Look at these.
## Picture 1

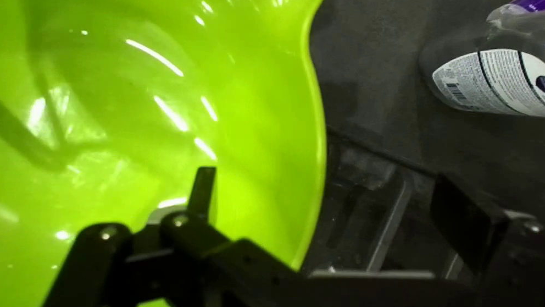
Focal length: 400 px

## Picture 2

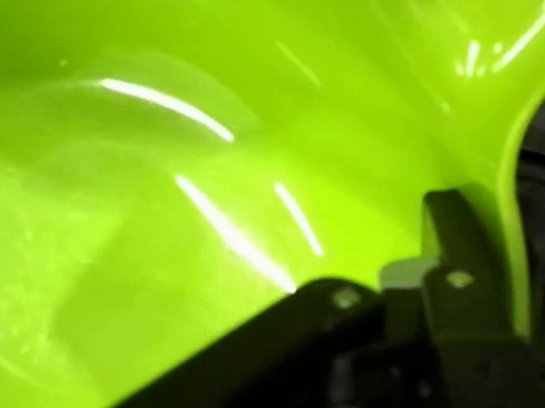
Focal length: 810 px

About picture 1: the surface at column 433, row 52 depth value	0.35 meters
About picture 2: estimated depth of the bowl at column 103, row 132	0.22 meters
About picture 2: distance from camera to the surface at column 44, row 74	0.21 meters
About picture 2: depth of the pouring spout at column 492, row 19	0.17 meters
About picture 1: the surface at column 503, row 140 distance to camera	0.41 meters
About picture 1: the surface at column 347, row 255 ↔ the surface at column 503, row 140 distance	0.21 meters
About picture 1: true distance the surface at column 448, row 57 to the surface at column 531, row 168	0.17 meters
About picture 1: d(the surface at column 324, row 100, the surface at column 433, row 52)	0.10 meters
